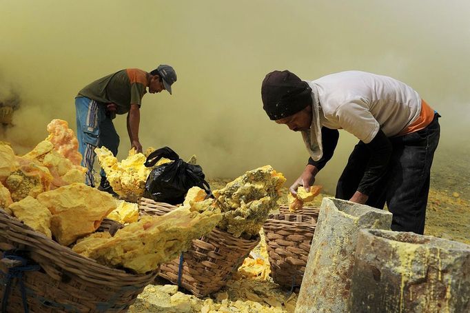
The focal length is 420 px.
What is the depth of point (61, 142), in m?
2.840
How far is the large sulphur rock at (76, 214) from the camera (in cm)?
172.1
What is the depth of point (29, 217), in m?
1.580
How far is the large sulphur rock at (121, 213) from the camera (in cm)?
270.1
